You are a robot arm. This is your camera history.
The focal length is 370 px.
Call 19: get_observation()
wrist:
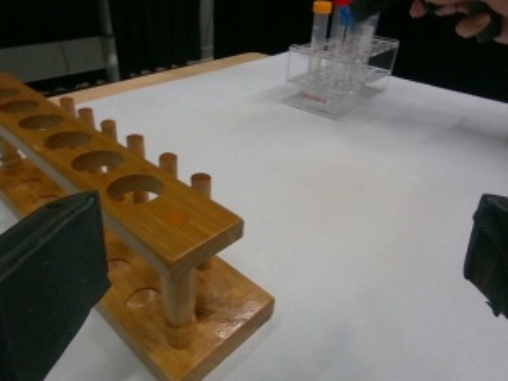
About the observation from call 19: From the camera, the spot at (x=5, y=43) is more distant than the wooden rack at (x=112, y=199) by 159.0 cm.
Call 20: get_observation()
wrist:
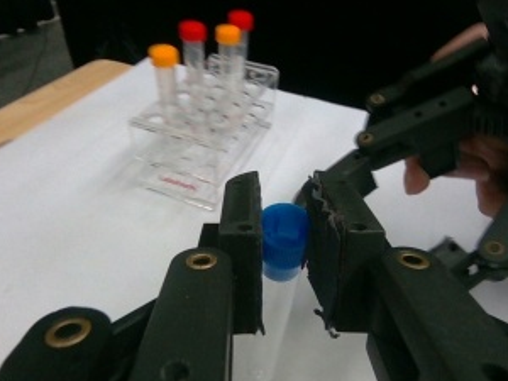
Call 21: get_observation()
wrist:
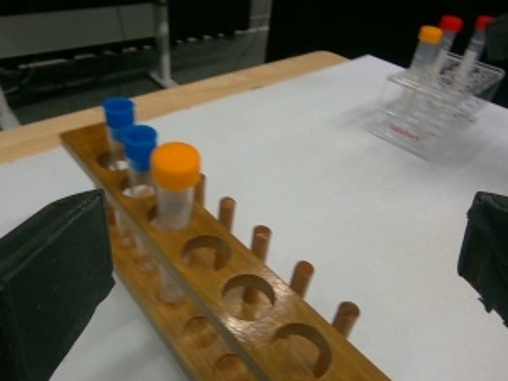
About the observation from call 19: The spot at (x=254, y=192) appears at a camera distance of 30.9 cm.
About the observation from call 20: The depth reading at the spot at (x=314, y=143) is 42.4 cm.
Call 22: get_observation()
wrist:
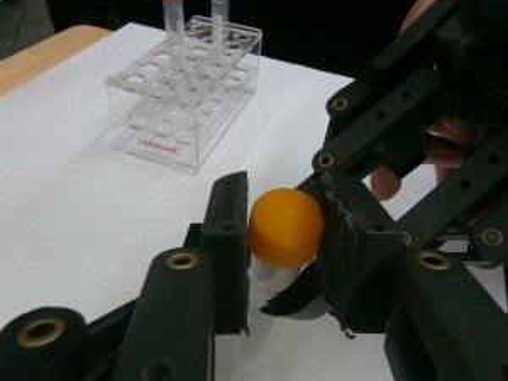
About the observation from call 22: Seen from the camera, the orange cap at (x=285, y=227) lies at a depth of 8.4 cm.
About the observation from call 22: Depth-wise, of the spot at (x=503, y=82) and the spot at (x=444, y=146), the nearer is the spot at (x=503, y=82).
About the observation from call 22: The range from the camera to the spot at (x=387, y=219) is 7.6 cm.
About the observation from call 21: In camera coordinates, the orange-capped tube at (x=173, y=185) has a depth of 15.4 cm.
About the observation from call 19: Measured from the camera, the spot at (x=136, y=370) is 17.5 cm away.
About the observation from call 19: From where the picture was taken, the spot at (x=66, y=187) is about 16.0 cm away.
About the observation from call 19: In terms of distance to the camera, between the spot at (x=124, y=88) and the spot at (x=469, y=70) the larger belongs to the spot at (x=469, y=70).
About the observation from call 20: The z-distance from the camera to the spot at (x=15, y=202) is 32.4 cm.
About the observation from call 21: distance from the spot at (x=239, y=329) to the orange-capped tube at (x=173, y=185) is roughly 6.3 cm
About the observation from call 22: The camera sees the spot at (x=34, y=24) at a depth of 190.4 cm.
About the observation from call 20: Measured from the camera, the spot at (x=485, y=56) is 16.0 cm away.
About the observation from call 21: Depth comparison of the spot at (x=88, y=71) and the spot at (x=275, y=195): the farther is the spot at (x=88, y=71).
